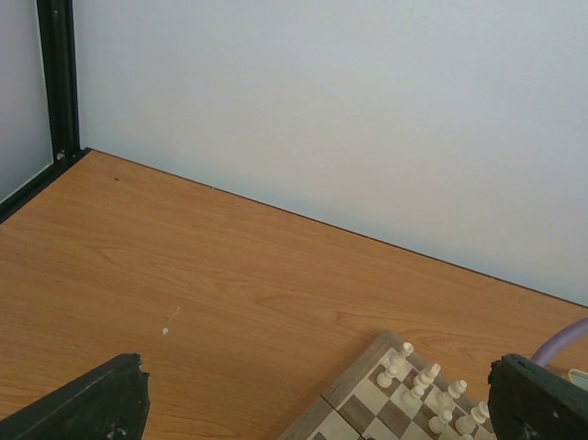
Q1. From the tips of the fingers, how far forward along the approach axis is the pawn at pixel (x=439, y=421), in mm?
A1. 212 mm.

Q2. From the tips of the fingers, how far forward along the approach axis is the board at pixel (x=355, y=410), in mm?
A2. 210 mm.

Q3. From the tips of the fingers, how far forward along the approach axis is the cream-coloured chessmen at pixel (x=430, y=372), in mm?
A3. 251 mm.

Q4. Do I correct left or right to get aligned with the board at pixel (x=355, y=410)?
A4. Right.

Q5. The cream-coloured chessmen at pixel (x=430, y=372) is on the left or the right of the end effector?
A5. Right.

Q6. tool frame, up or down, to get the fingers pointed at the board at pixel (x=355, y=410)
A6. Down.

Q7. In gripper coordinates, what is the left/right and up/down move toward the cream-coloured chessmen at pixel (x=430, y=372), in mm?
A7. 123 mm to the right, 237 mm down.

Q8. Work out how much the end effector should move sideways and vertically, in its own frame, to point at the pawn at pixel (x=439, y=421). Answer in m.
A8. 0.126 m to the right, 0.266 m down.

